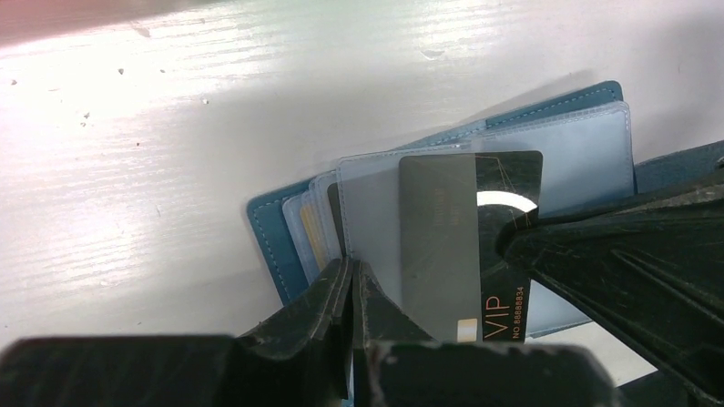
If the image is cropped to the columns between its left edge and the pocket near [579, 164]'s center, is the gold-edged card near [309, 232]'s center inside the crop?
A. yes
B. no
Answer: A.
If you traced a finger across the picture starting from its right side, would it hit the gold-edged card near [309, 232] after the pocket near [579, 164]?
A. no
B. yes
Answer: B.
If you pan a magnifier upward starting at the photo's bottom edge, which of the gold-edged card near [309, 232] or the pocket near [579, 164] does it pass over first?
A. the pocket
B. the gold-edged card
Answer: B.
